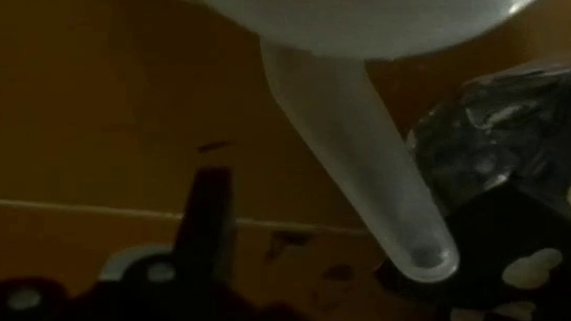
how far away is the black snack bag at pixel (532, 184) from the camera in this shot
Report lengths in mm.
roughly 207 mm
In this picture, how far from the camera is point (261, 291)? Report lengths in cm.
roughly 29.2 cm
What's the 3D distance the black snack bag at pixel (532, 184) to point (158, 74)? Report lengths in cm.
roughly 12.7 cm
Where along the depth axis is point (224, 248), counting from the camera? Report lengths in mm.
roughly 140 mm
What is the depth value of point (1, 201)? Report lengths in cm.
roughly 26.5 cm
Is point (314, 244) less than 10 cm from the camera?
no
